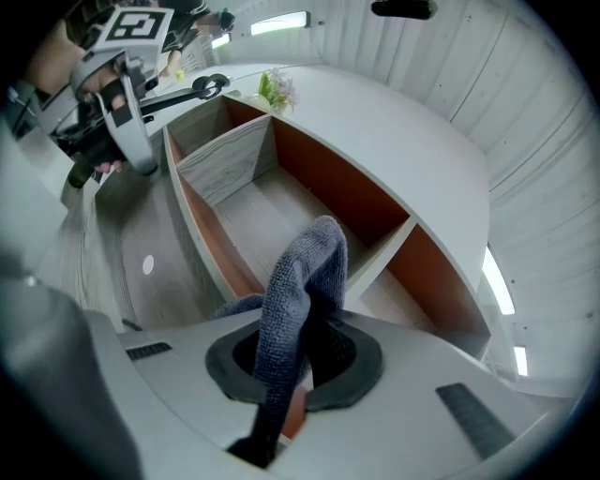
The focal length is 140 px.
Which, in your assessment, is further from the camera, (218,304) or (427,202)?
(427,202)

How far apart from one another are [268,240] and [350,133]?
0.43 metres

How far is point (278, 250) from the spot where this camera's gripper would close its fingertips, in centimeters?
17.1

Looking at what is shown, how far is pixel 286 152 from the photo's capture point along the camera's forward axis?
282 mm

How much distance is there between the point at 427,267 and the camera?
163 mm

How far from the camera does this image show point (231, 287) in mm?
126

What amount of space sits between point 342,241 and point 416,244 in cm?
15.1

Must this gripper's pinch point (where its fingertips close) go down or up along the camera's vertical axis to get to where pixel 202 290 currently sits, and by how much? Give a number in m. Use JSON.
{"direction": "down", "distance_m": 0.052}

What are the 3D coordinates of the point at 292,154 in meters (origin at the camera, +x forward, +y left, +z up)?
(0.268, 0.016, 0.170)

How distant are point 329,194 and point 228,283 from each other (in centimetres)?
22.7

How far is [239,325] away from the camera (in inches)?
2.74

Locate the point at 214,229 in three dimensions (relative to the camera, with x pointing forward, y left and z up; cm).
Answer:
(22.3, 14.9, 1.3)

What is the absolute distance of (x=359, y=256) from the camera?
26.2 centimetres

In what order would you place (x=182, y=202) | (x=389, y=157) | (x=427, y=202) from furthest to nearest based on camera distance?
(x=389, y=157) → (x=427, y=202) → (x=182, y=202)

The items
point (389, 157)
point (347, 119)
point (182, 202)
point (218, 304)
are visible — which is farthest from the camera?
point (347, 119)

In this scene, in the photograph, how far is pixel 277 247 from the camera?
10.78 inches

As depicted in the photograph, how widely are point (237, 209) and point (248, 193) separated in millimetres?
48

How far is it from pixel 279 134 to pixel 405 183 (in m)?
0.34

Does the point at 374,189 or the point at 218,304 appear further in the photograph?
the point at 218,304

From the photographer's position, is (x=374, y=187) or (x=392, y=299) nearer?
(x=374, y=187)

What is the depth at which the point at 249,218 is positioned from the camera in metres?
0.29

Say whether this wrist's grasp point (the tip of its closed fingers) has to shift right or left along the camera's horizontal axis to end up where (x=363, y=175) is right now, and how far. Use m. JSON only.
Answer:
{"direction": "right", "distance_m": 0.090}

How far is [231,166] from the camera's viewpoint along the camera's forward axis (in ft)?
0.85

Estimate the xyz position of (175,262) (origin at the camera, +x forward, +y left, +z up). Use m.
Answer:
(0.256, 0.282, -0.057)

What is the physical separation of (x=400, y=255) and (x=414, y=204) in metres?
0.20

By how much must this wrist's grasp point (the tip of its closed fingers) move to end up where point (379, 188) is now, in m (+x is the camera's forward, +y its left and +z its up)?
(0.057, -0.107, 0.115)

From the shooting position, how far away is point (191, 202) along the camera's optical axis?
0.18 m
